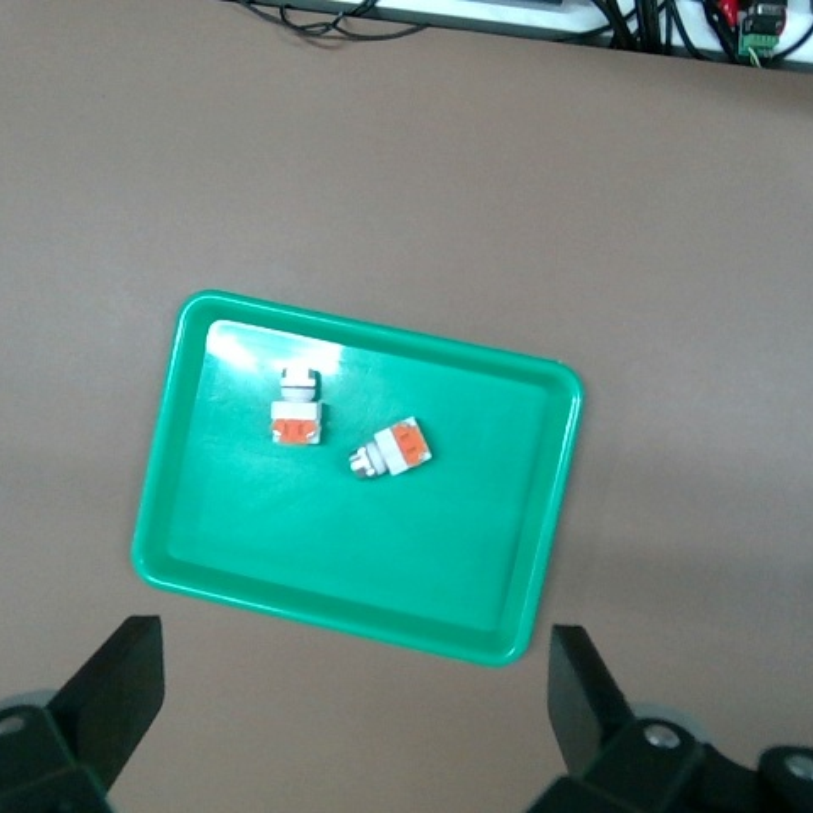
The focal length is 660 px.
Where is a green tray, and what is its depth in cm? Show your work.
Pixel: (175, 507)
Edge pixels: (154, 437), (555, 520)
Size in the image = sqrt((555 - 154)^2 + (520 - 437)^2) = 409 px
Real size: about 33.5 cm
Depth = focal length * real size / size in the image = 660 * 33.5 / 409 = 54.1 cm
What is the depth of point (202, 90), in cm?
55.6
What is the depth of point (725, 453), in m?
0.544
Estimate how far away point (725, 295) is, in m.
0.540
